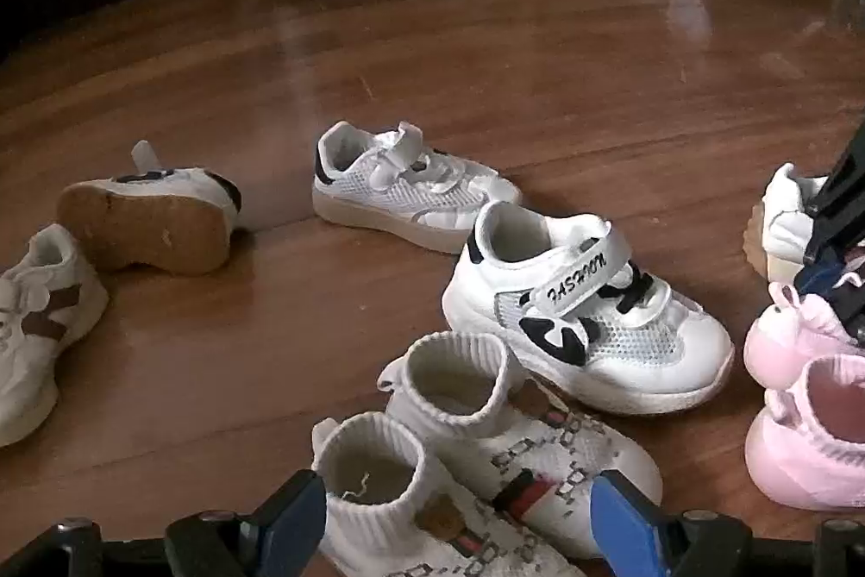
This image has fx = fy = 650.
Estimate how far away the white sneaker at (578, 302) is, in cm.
32.6
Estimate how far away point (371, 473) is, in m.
0.254
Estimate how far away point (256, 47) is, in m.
0.769
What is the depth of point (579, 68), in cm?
65.0
